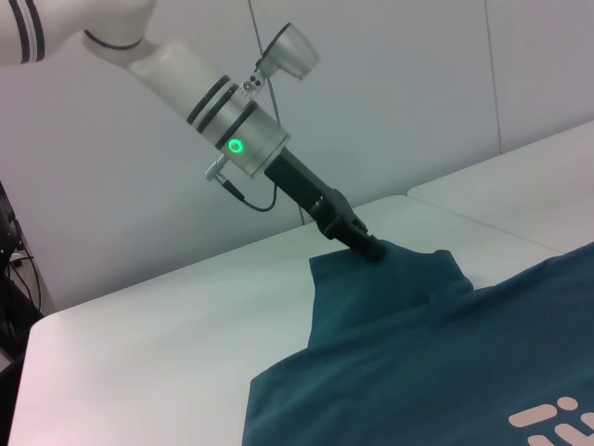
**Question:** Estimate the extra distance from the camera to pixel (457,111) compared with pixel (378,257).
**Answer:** I'd say 0.313 m.

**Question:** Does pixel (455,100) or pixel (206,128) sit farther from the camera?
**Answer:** Looks like pixel (455,100).

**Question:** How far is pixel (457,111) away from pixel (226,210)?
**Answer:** It comes to 0.430 m.

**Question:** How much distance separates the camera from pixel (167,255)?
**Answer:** Pixel (167,255) sits about 0.881 m away.

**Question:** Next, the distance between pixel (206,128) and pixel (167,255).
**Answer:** Around 0.361 m, point to point.

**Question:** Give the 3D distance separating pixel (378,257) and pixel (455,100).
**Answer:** Around 0.432 m.

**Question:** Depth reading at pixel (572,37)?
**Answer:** Close to 1.006 m.

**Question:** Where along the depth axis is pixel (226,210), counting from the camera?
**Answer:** 0.891 m from the camera.

